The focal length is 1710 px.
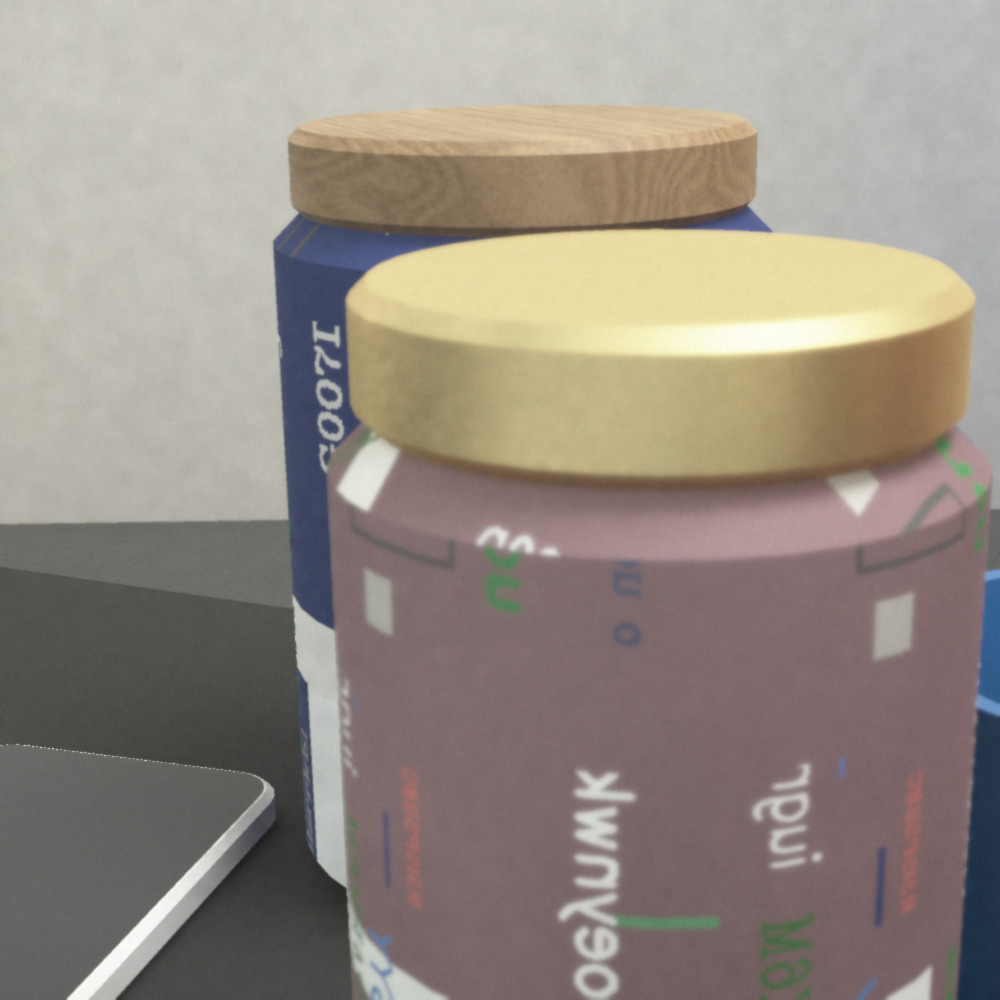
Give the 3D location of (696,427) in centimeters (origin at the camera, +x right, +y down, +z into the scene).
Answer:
(1.7, -0.6, 15.0)

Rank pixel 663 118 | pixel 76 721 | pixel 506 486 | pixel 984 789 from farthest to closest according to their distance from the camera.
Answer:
pixel 76 721
pixel 663 118
pixel 984 789
pixel 506 486

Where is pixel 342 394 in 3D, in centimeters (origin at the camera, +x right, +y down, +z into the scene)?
(-2.6, -1.7, 28.1)

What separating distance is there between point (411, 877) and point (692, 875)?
30 mm

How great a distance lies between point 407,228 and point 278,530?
309.2 centimetres

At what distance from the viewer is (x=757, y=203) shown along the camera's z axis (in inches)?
126.39

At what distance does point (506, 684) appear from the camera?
0.159m

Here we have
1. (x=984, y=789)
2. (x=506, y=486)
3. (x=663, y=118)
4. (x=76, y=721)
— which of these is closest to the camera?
(x=506, y=486)

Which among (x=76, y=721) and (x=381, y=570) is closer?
(x=381, y=570)

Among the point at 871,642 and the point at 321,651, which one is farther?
the point at 321,651

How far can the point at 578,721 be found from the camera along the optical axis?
6.18 inches

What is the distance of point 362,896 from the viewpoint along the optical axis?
18.5 cm

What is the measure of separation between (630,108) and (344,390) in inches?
3.44

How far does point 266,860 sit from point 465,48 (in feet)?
9.637

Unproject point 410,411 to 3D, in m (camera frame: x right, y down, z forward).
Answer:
(-0.009, -0.008, 0.162)

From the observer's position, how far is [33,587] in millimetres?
490

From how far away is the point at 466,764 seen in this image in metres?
0.164

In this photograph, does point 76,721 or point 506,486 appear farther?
point 76,721

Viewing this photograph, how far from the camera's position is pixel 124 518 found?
3.399 metres

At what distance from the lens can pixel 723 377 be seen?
14.9 centimetres

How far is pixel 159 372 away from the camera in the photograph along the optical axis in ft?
10.865
